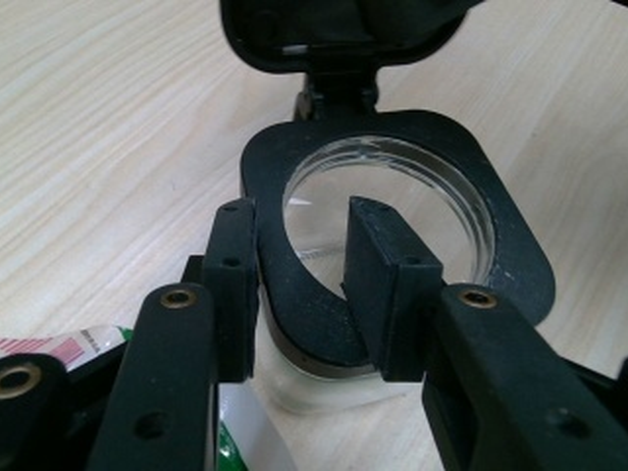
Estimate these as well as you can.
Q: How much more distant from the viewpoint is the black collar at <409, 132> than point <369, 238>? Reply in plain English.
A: The range offset of the black collar at <409, 132> beyond point <369, 238> is 1.8 inches.
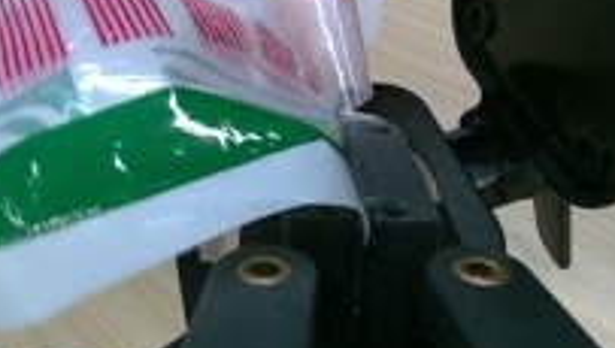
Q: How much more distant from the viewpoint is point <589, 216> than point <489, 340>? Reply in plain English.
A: The range offset of point <589, 216> beyond point <489, 340> is 7.1 inches.
